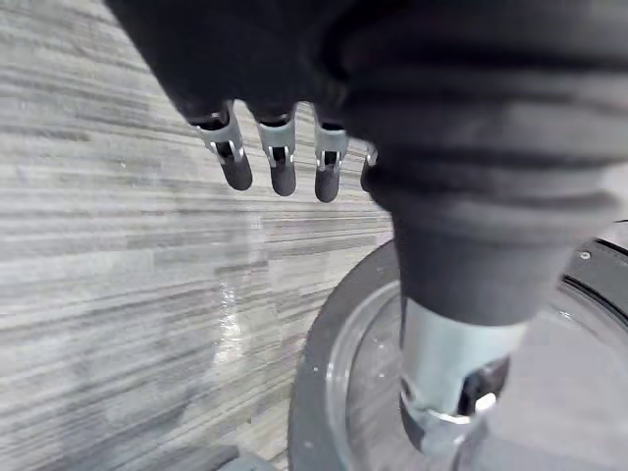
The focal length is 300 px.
Calculate the distance from the surface at (34, 96) to the surface at (519, 358).

The distance of the surface at (34, 96) from the surface at (519, 358) is about 59.7 centimetres.

What's the camera depth reading for the surface at (227, 390)?

The image puts the surface at (227, 390) at a depth of 52.8 centimetres.

Which is the far one, the surface at (261, 236) or the surface at (126, 390)?

Given the surface at (261, 236) and the surface at (126, 390), the farther one from the lens is the surface at (261, 236).

